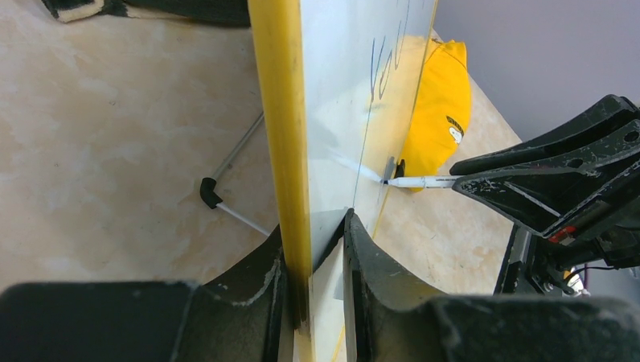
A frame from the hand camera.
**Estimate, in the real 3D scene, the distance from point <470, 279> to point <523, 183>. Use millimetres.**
204 millimetres.

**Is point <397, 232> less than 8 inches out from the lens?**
No.

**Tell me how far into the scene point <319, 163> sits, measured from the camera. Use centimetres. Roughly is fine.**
9 centimetres.

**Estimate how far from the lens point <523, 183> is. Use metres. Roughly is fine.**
0.26 metres.

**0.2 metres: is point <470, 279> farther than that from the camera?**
Yes.

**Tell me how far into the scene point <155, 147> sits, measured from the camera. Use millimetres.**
268 millimetres.

